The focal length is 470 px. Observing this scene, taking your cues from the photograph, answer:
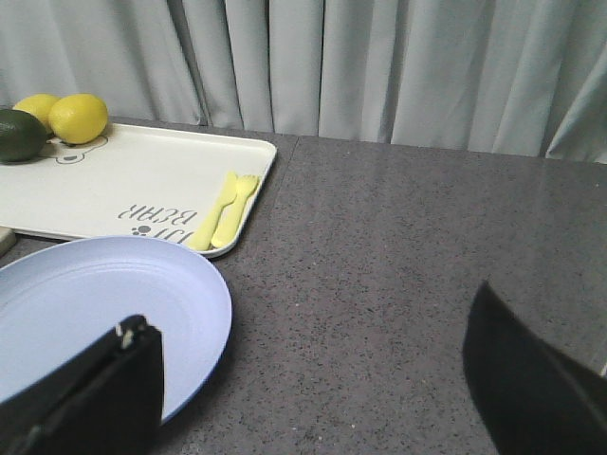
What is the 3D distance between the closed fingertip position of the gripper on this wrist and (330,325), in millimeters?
304

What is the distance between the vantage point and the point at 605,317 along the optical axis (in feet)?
1.424

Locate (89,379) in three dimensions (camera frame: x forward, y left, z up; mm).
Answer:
(84, 38, -29)

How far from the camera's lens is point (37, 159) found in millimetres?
628

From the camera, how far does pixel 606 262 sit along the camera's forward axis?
0.501 m

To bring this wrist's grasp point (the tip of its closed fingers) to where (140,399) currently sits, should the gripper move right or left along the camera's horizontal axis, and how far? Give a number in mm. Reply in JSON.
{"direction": "left", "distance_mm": 38}

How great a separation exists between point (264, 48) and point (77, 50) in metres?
0.289

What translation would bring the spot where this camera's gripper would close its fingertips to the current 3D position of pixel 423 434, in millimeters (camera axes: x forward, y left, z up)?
(217, -84, -122)

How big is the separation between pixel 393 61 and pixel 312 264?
33.1 centimetres

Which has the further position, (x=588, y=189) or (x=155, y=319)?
(x=588, y=189)

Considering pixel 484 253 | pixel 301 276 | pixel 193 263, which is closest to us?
pixel 193 263

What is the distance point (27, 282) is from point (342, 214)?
1.081 ft

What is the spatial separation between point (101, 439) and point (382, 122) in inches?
25.82

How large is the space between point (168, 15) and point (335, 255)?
1.322 ft

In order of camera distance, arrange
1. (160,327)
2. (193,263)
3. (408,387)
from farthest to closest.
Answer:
(193,263) → (160,327) → (408,387)

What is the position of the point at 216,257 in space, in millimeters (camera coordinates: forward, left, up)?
(483, 87, -42)

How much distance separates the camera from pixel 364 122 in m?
0.707

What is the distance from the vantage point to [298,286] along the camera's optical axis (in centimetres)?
45.2

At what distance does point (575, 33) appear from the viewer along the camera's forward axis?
60.5 cm

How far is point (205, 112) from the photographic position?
732 mm

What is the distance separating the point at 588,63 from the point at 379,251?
0.404 metres

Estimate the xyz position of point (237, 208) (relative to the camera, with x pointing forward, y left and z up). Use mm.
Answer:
(544, 73, 10)

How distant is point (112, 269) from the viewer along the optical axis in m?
0.447

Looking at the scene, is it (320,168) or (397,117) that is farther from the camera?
(397,117)

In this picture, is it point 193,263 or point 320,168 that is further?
point 320,168

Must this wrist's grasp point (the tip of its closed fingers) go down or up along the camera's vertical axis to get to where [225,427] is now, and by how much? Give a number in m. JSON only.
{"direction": "down", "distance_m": 0.117}

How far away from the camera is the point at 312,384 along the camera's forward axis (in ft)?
1.191
